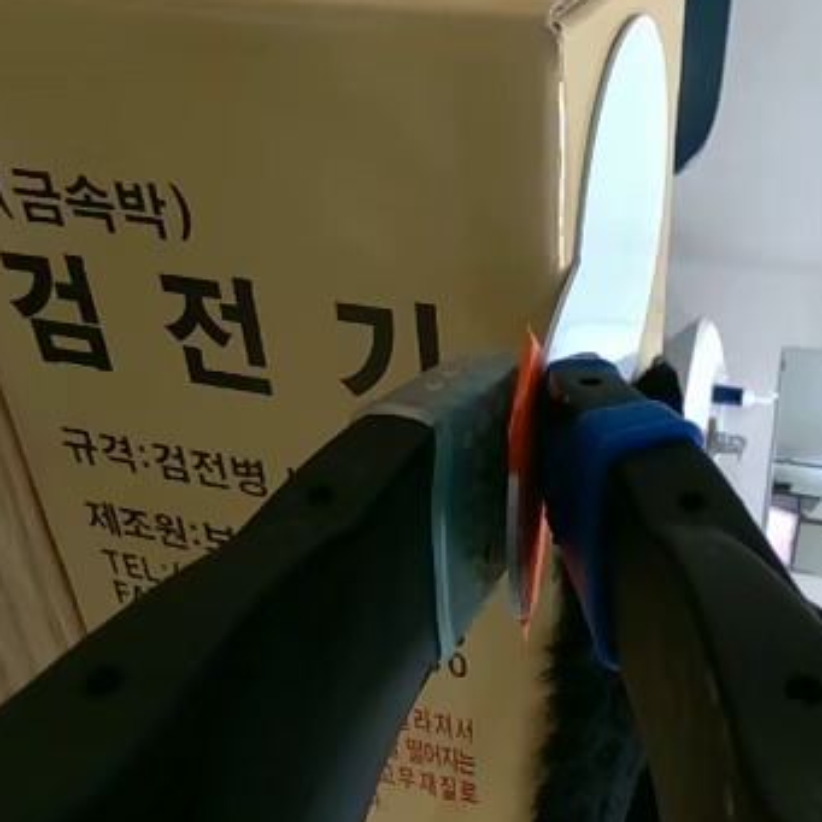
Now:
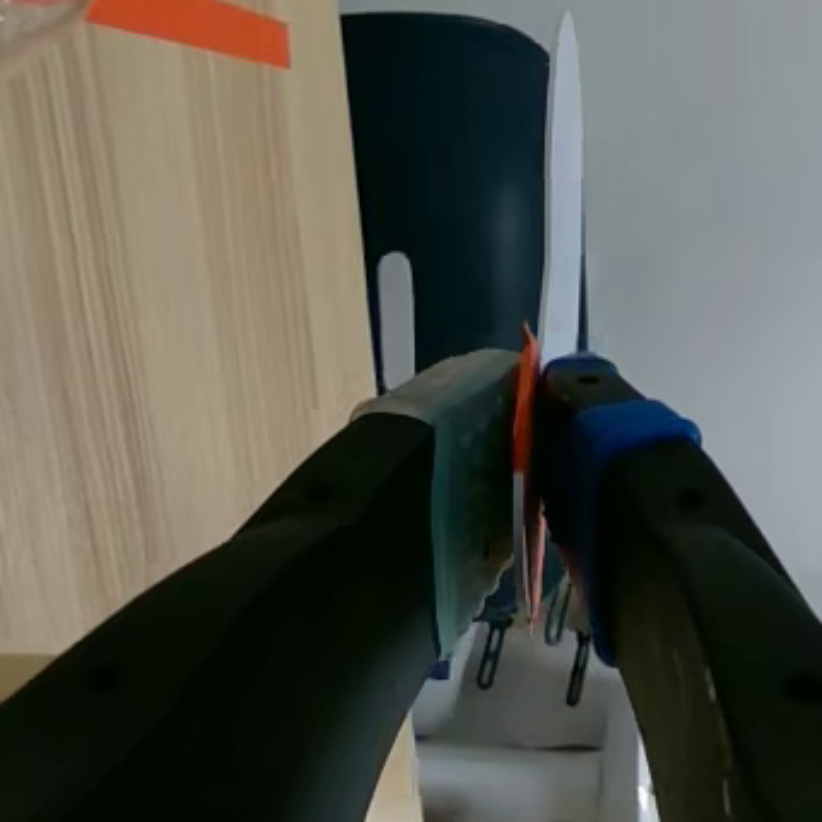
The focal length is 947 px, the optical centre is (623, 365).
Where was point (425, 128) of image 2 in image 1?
out of view
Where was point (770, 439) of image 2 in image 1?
out of view
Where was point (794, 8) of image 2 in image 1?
out of view
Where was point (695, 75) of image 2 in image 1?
out of view
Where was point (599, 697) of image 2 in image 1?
hidden
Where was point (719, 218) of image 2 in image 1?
out of view
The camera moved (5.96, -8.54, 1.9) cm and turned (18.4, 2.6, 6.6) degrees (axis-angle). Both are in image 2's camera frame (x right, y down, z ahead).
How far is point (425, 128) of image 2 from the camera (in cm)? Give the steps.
Match in image 1: out of view, so can't triangulate
Estimated depth ≈ 70.5 cm
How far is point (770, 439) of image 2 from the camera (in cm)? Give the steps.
Match in image 1: out of view, so can't triangulate
Estimated depth ≈ 190.0 cm
